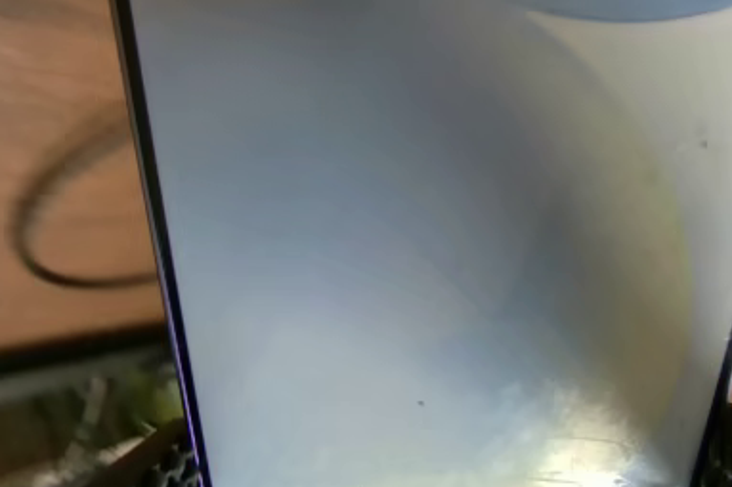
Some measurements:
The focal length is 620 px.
Input: What distance lies between the phone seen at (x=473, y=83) and the tips of the gripper?
Output: Something like 2.3 in.
